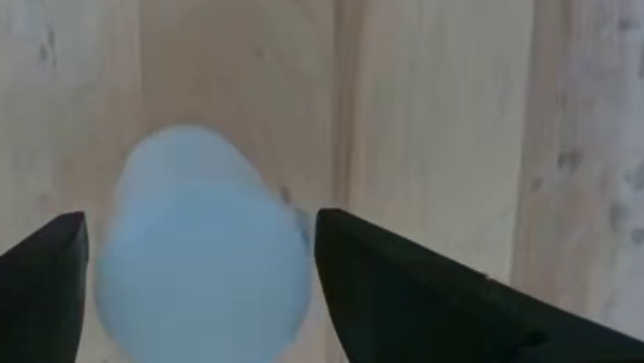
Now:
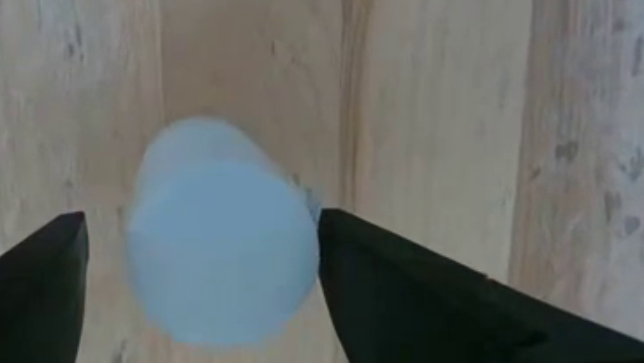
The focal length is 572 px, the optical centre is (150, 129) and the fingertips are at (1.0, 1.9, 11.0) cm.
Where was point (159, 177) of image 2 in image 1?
[141, 195]
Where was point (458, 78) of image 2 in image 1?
[456, 83]
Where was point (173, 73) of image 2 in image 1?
[153, 78]
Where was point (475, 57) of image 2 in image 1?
[475, 61]
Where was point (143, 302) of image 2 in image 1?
[121, 338]
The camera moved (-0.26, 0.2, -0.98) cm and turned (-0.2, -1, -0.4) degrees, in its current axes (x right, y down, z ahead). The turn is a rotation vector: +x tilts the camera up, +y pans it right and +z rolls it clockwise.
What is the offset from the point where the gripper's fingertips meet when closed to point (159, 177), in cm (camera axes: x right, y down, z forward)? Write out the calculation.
In image 1: (141, 195)
Lens distortion: small
Without the rotation = (141, 195) rotated by (0.2, 1, 0.4) degrees = (151, 193)
Disparity in y = 193 - 177 = 16 px
Pixels from centre = 193 - 129 = 64 px
Depth = (focal length × move down - pixels from centre × move ahead) / disparity = (572 × 0.2 - 64 × (-0.98)) / 16 = (114.4 - (-62.72)) / 16 = 177.12 / 16 = 11.1 cm
Right of the camera = (x - centre x) × depth / focal length = (159 - 150) × 11.1 / 572 = 0.2 cm
Down from the camera = (y - centre y) × depth / focal length = (177 - 129) × 11.1 / 572 = 0.9 cm
From the fingertips = (right, down, depth) - fingertips = (0.2, 0.9, 11.1) - (1.0, 1.9, 11.0) = (-0.8, -1.0, 0.1) cm
Would the fingertips close on that exact spot? yes
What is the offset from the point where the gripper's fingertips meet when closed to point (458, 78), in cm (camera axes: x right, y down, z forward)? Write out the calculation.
In image 1: (456, 83)
Lens distortion: small
Without the rotation = (456, 83) rotated by (0.2, 1, 0.4) degrees = (469, 83)
Disparity in x = 469 - 458 = 11 px
Pixels from centre = 469 - 150 = 319 px
Depth = (focal length × move right - pixels from centre × move ahead) / disparity = (572 × (-0.26) - 319 × (-0.98)) / 11 = (-148.72 - (-312.62)) / 11 = 163.9 / 11 = 14.9 cm
Right of the camera = (x - centre x) × depth / focal length = (458 - 150) × 14.9 / 572 = 8.0 cm
Down from the camera = (y - centre y) × depth / focal length = (78 - 129) × 14.9 / 572 = -1.3 cm
From the fingertips = (right, down, depth) - fingertips = (8.0, -1.3, 14.9) - (1.0, 1.9, 11.0) = (7.0, -3.2, 3.9) cm
Would the fingertips close on that exact spot? no
